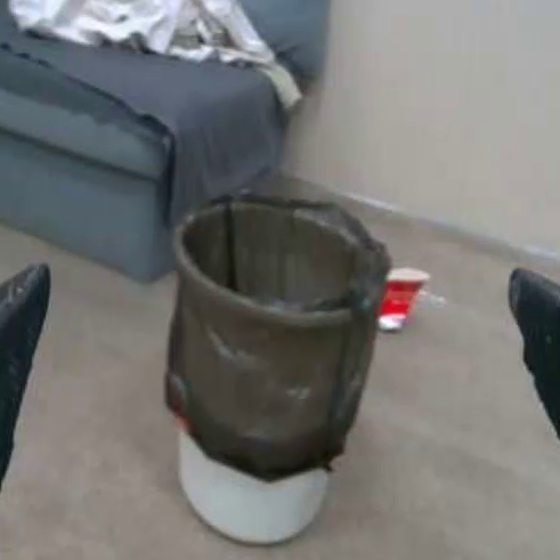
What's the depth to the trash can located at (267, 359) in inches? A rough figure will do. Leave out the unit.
21
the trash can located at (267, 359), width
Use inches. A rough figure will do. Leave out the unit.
9
